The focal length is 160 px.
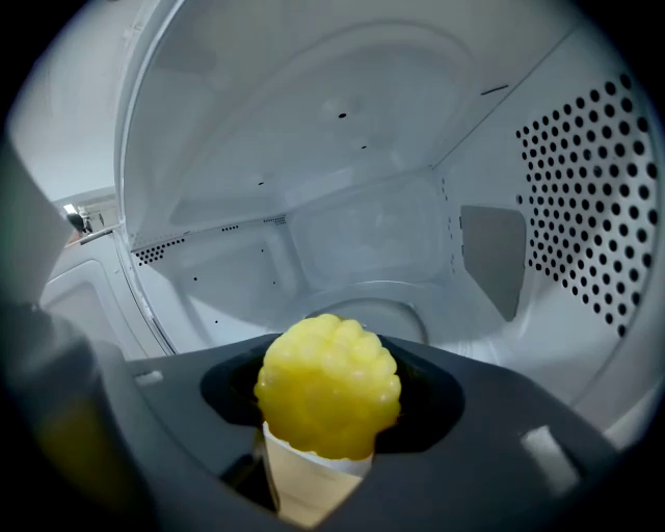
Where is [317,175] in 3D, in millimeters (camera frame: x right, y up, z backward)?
(-18, 110, -182)

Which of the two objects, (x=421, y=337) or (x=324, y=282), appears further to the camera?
(x=324, y=282)

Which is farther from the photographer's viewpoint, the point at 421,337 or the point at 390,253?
the point at 390,253

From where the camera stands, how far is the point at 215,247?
19.0 cm

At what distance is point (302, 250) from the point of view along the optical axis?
0.320 meters

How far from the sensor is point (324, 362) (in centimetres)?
7.7

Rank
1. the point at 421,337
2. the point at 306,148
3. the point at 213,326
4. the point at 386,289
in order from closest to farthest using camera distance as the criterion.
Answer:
the point at 306,148 < the point at 421,337 < the point at 213,326 < the point at 386,289

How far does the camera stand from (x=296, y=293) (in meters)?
0.305

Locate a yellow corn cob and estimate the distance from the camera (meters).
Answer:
[329, 388], 0.068 meters

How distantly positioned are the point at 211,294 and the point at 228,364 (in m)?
0.166

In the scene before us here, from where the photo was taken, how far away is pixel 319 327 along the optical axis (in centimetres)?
9.4

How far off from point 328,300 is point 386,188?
0.671ft

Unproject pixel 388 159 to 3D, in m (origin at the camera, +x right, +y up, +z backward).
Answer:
(0.067, 0.123, -0.161)

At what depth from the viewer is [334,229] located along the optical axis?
0.916 feet

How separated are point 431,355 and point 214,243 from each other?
0.258 metres

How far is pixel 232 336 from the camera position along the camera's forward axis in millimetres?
188

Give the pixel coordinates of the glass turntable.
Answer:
(364,300)

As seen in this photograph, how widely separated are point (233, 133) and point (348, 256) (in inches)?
9.50

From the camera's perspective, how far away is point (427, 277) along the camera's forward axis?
0.735 ft
